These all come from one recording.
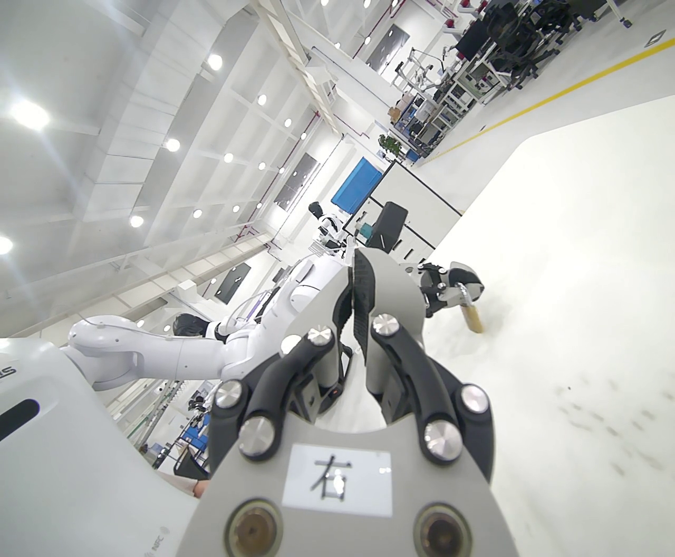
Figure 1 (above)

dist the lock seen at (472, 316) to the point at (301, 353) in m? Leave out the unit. 0.292
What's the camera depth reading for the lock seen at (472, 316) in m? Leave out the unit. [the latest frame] 0.311
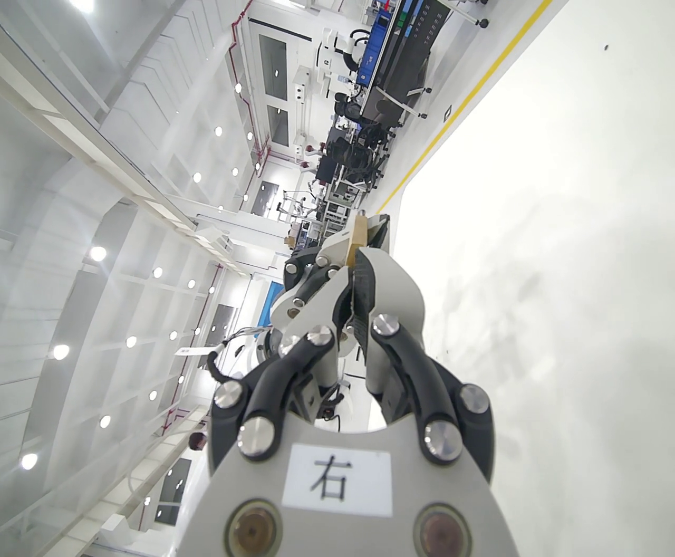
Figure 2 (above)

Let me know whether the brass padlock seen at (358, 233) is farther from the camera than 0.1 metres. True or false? true
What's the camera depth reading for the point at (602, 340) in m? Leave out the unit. 0.137
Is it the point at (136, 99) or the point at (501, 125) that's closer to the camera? point at (501, 125)
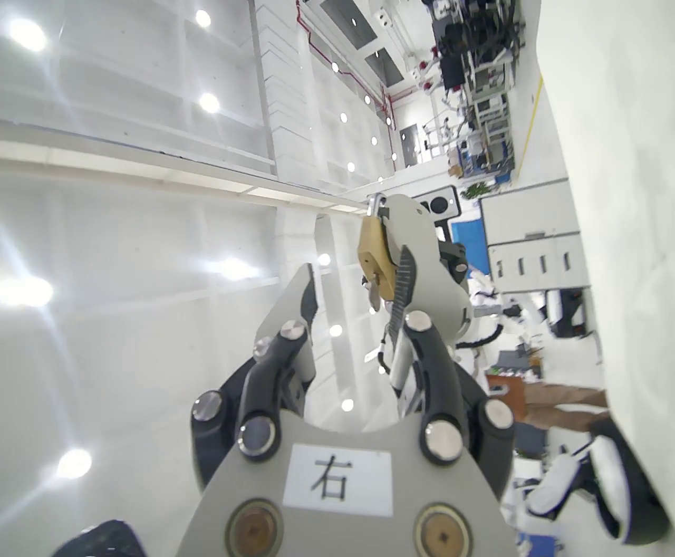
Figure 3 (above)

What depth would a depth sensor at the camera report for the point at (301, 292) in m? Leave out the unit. 0.105
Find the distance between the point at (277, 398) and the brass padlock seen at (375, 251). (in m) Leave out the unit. 0.106
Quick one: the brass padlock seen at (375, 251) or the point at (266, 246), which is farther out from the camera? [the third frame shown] point at (266, 246)
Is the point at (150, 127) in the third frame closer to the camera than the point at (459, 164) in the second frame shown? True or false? false
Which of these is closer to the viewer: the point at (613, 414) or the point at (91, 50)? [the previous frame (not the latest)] point at (613, 414)
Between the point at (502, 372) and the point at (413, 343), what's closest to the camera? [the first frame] point at (413, 343)
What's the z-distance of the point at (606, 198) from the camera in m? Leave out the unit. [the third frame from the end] 0.255
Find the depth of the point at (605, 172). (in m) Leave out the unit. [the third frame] 0.256
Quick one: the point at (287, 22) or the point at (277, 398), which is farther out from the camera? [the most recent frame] point at (287, 22)
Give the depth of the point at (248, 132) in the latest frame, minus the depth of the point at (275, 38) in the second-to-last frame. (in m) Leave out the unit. -1.027
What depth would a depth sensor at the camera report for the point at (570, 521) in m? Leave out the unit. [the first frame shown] 0.136
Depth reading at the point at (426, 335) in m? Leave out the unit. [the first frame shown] 0.417
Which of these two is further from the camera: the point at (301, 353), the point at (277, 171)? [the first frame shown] point at (277, 171)
